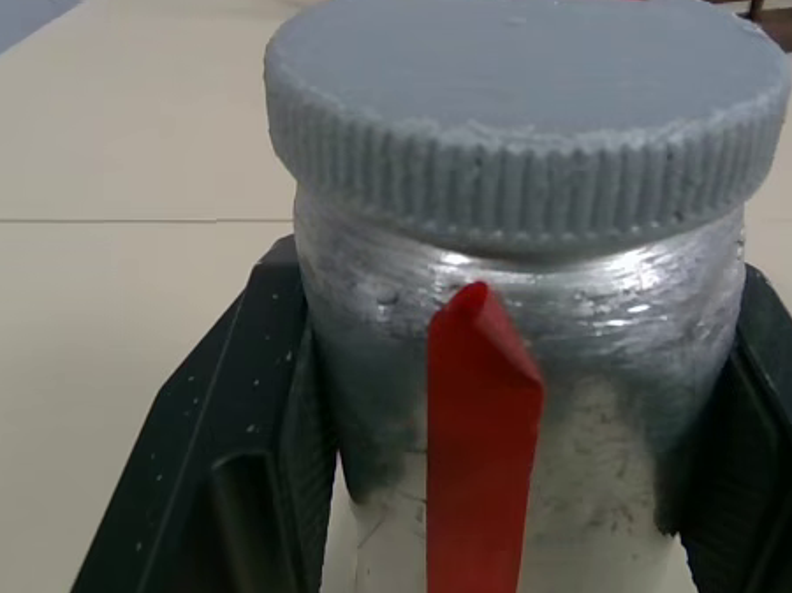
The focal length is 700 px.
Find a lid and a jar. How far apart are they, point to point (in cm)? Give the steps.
Lid: at (474, 92), depth ≈ 5.7 cm
Jar: at (403, 94), depth ≈ 5.7 cm
Gap across the image ≈ 0.6 cm
Depth gap = 5.7 - 5.7 = 0.0 cm
Straight-line distance = √(gap across the image² + depth gap²) = √(0.6² + 0.0²) = 0.6 cm
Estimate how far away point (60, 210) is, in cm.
22.9
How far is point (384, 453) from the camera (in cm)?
6.8
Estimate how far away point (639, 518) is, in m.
0.068
